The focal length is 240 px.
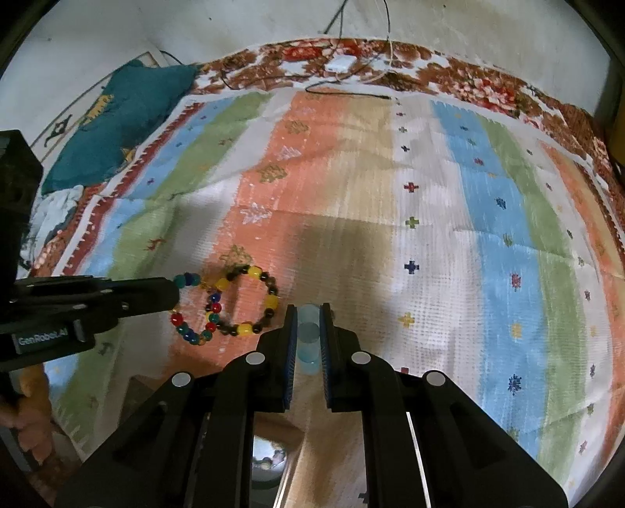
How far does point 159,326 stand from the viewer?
22.3 centimetres

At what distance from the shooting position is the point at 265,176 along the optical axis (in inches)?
12.47

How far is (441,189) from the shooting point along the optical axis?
28.1 cm

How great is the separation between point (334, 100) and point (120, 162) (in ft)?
1.722

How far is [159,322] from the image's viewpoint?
0.226 m

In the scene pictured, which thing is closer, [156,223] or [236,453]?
[236,453]

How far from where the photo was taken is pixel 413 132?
1.202ft

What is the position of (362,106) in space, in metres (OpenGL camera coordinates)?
(0.105, 0.310, -0.421)

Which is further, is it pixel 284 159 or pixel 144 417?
pixel 284 159

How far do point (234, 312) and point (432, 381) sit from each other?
0.679 feet

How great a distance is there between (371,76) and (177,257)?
644 millimetres

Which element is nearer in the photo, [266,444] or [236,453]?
[236,453]

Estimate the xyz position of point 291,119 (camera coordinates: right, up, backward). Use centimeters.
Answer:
(-3.9, 26.1, -40.8)

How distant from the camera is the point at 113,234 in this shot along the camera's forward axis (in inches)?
12.34

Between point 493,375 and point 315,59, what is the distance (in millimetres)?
876

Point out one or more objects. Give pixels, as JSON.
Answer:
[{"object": "teal cushion", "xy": [116, 117]}, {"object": "floral sheet", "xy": [488, 90]}, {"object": "pale blue bead bracelet", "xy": [308, 335]}]

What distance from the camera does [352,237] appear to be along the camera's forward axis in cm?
26.4

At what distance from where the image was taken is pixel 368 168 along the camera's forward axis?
1.038 feet
